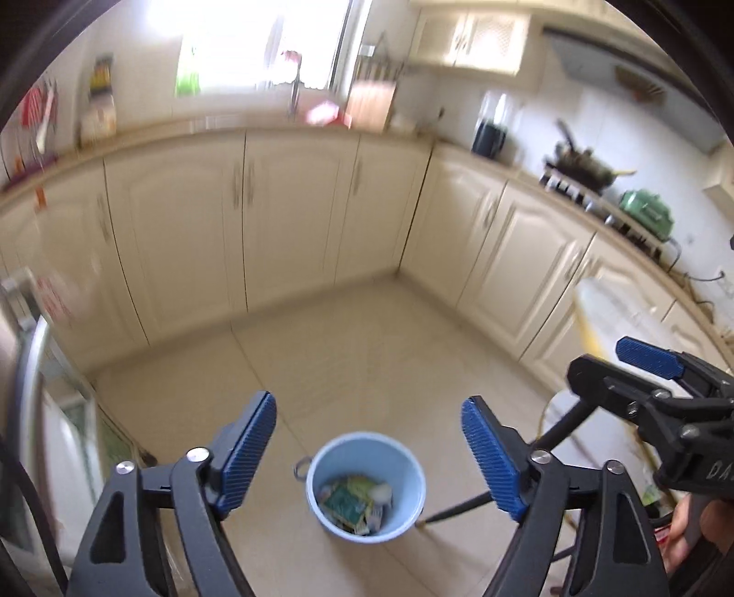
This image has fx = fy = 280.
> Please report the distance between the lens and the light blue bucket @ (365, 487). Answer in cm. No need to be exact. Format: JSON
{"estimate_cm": 74}
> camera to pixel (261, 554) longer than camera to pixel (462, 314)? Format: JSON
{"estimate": false}
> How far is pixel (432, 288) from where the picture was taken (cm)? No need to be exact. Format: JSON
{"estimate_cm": 167}
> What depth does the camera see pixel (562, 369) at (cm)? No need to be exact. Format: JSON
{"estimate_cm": 116}
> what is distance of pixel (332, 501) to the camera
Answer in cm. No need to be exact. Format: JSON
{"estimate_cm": 70}
